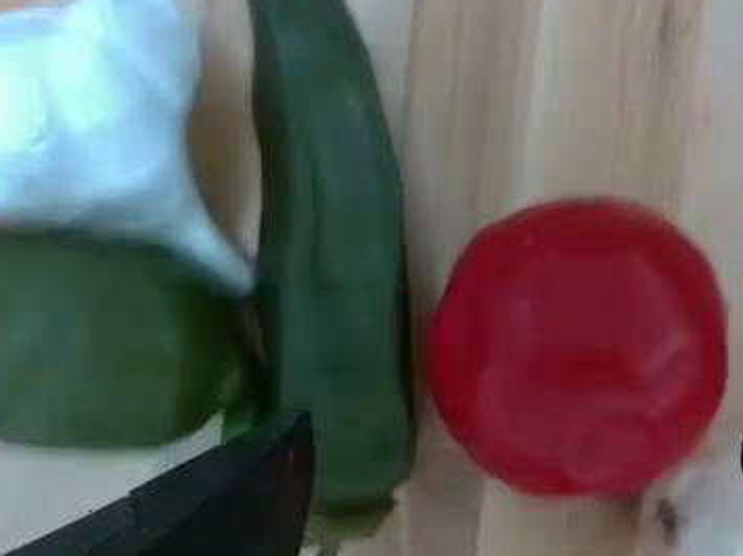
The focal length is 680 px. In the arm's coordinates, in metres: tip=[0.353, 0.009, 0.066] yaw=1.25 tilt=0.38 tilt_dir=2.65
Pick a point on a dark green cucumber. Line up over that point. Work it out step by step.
Dark green cucumber: pixel (331, 237)
Going straight down, the gripper lands at: (512, 428)
Gap right in the image ≈ -0.038 m
Gap up in the image ≈ 0.040 m
Image right, in the arm's axes = (cos(yaw), sin(yaw)) = (cos(1.25), sin(1.25)) = (0.315, 0.949)
Image up, in the arm's axes = (-sin(yaw), cos(yaw)) = (-0.949, 0.315)
Move = gap right × image right + gap up × image up = -0.038 × (0.315, 0.949) + 0.040 × (-0.949, 0.315) = (-0.050, -0.023) m
Goal = tip + move = (0.353, 0.009) + (-0.050, -0.023) = (0.303, -0.014) m
Distance to move = √((-0.050)² + (-0.023)²) = 0.055 m
Lined up before moving (within 0.02 m)? 0.055 ≥ 0.02, so no
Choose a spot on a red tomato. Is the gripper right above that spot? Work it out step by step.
Red tomato: pixel (576, 345)
Going straight down, the gripper lands at: (512, 428)
Gap right in the image ≈ 0.011 m
Gap up in the image ≈ 0.016 m
Image right, in the arm's axes = (cos(yaw), sin(yaw)) = (cos(1.25), sin(1.25)) = (0.315, 0.949)
Image up, in the arm's axes = (-sin(yaw), cos(yaw)) = (-0.949, 0.315)
Move = gap right × image right + gap up × image up = 0.011 × (0.315, 0.949) + 0.016 × (-0.949, 0.315) = (-0.012, 0.015) m
Goal = tip + move = (0.353, 0.009) + (-0.012, 0.015) = (0.341, 0.024) m
Distance to move = √((-0.012)² + 0.015²) = 0.019 m
Lined up (within 0.02 m)? 0.019 < 0.02, so yes
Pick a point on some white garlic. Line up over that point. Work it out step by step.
White garlic: pixel (74, 99)
Going straight down, the gripper lands at: (512, 428)
Gap right in the image ≈ -0.082 m
Gap up in the image ≈ 0.063 m
Image right, in the arm's axes = (cos(yaw), sin(yaw)) = (cos(1.25), sin(1.25)) = (0.315, 0.949)
Image up, in the arm's axes = (-sin(yaw), cos(yaw)) = (-0.949, 0.315)
Move = gap right × image right + gap up × image up = -0.082 × (0.315, 0.949) + 0.063 × (-0.949, 0.315) = (-0.086, -0.058) m
Goal = tip + move = (0.353, 0.009) + (-0.086, -0.058) = (0.267, -0.049) m
Distance to move = √((-0.086)² + (-0.058)²) = 0.104 m
Lined up before moving (within 0.02 m)? 0.104 ≥ 0.02, so no
